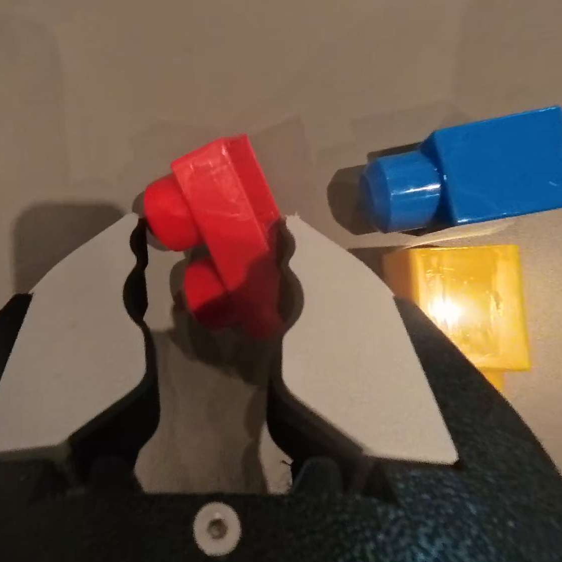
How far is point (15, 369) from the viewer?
0.068 m

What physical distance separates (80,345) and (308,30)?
156 mm

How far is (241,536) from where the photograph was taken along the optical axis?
2.05 inches

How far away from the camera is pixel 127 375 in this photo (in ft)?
0.234

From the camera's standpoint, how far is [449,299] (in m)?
0.136

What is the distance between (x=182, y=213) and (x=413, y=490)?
0.093 m

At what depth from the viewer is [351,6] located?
0.165 meters

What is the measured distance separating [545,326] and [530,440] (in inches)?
4.35

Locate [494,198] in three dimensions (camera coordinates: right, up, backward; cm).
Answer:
(6.3, 2.6, -13.6)

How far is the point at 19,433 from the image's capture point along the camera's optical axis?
6.0 centimetres

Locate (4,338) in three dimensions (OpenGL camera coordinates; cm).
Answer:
(-5.6, -1.1, -7.3)

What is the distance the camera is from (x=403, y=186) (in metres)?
0.137

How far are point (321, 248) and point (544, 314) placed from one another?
0.104m

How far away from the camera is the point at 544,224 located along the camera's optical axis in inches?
6.66

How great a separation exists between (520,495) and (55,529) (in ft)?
0.207

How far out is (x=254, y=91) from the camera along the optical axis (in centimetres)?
16.3

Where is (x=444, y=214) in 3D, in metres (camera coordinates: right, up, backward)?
(0.050, 0.023, -0.139)
